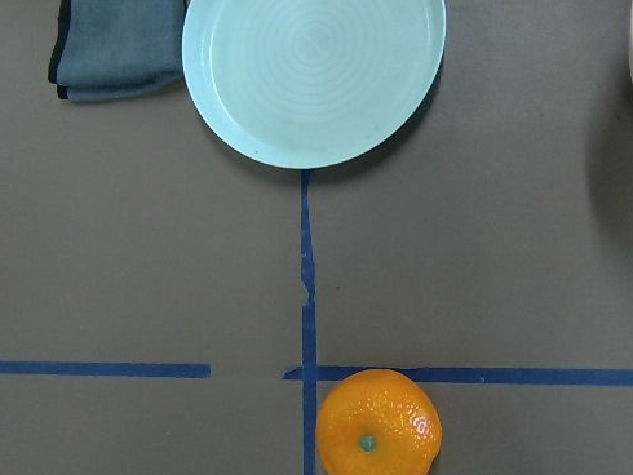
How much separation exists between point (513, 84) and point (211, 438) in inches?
12.63

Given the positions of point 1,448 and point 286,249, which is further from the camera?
point 1,448

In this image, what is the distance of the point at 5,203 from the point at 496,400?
40.3 cm

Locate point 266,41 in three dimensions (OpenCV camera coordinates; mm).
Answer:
(-36, -144, 436)

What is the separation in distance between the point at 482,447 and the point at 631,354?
0.108 meters

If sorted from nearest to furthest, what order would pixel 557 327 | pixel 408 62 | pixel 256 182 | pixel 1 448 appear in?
pixel 557 327
pixel 408 62
pixel 256 182
pixel 1 448

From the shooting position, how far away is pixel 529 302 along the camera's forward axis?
38.0 centimetres

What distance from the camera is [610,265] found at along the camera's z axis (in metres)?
0.369

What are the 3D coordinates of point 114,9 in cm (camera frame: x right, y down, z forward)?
(-15.5, -17.5, 45.7)

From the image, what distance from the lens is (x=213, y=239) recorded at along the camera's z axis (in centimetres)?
43.9

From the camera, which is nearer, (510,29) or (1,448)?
(510,29)

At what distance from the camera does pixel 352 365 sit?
40.6 centimetres

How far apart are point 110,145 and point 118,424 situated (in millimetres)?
211

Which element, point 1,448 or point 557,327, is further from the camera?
point 1,448

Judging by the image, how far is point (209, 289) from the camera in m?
0.437

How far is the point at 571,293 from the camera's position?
37.4cm

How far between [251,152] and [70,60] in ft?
0.548

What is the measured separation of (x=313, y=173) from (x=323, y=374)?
14.0cm

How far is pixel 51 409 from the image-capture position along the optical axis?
46.2 cm

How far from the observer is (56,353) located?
465mm

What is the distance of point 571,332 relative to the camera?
372 mm

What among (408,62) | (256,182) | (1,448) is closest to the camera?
(408,62)

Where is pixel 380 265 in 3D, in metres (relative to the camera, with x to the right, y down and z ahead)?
(0.044, 0.019, 0.406)
